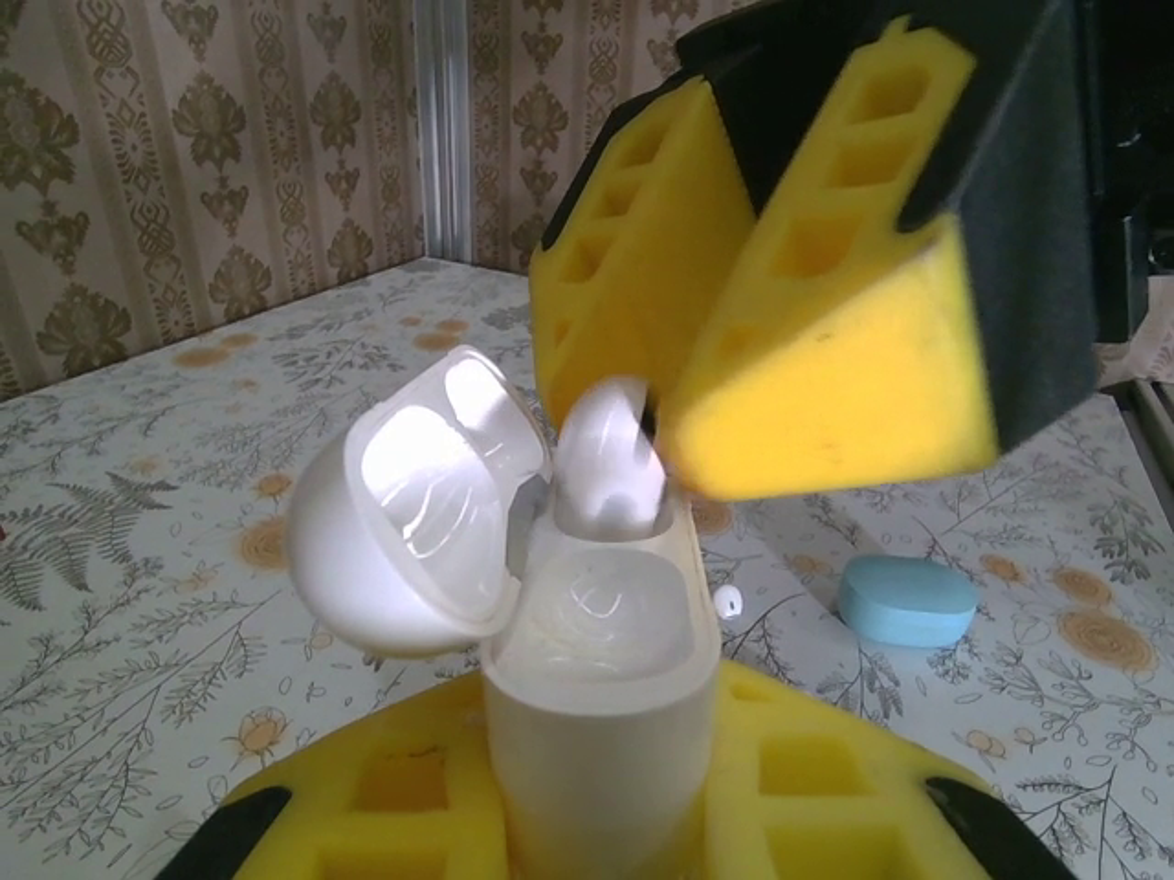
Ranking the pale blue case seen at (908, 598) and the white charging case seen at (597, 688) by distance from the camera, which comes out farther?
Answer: The pale blue case is the more distant one.
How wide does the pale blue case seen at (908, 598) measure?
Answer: 1.6 in, roughly.
